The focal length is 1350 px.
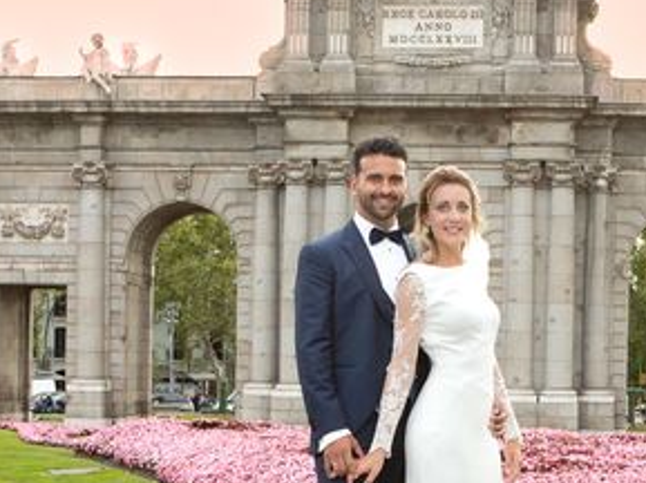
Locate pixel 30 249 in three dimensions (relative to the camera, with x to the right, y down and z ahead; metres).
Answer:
(-8.41, 0.25, 39.74)

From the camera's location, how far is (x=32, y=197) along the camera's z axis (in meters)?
39.8

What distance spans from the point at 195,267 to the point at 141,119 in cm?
3091

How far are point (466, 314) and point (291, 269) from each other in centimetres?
3086

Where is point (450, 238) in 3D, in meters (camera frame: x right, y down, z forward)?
(0.60, -0.02, 6.36)

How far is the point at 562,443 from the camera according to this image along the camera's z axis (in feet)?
85.0

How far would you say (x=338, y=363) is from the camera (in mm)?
6486

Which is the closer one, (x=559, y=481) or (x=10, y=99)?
(x=559, y=481)

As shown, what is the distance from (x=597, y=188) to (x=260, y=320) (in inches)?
391

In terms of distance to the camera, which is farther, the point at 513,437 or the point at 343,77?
the point at 343,77

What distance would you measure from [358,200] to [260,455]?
16538 millimetres

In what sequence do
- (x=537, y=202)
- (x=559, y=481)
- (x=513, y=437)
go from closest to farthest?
(x=513, y=437) < (x=559, y=481) < (x=537, y=202)

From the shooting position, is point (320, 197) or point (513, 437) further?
point (320, 197)

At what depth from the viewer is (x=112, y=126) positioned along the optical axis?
39.5 meters

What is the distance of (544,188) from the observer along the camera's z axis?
36.2 meters

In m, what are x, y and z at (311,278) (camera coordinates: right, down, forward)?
(-0.05, 0.18, 6.56)

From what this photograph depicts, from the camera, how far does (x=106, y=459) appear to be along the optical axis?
28.7 metres

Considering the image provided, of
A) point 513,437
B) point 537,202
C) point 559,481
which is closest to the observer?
point 513,437

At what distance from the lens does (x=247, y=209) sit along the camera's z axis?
38.9 m

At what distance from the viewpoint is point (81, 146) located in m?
39.3

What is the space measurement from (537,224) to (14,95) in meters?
15.4

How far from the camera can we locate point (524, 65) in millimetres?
36076

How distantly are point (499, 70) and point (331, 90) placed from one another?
4.50 meters
